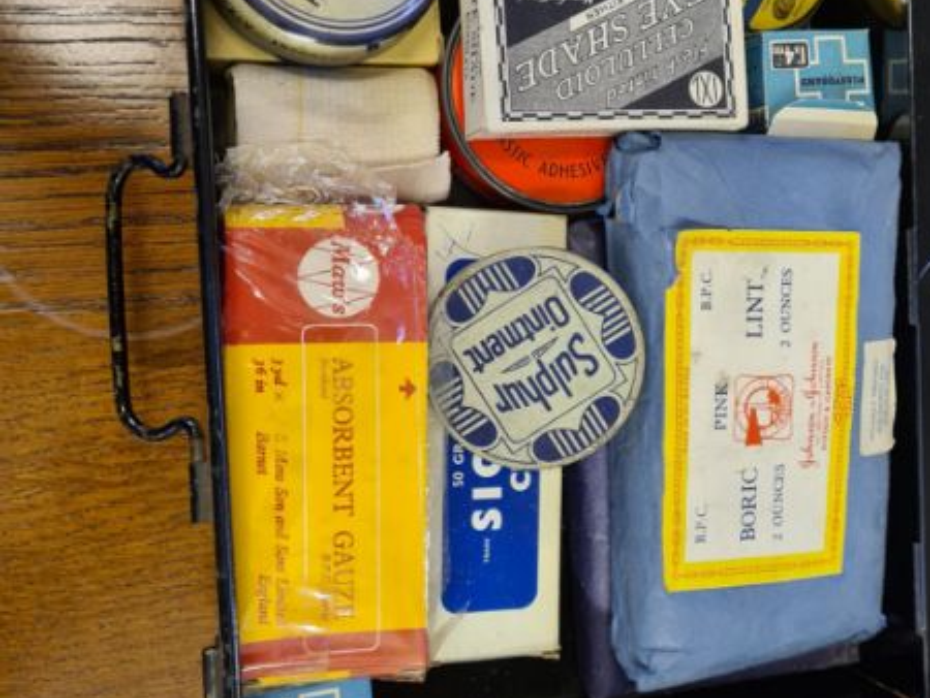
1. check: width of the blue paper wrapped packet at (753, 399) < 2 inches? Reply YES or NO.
NO.
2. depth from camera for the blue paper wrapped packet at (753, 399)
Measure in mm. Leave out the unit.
450
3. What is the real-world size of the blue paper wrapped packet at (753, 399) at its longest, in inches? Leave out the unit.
6.2
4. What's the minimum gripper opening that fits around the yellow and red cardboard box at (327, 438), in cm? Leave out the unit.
5.3
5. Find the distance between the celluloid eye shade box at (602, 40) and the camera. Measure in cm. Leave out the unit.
43.5
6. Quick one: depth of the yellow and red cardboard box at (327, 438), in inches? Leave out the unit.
16.5
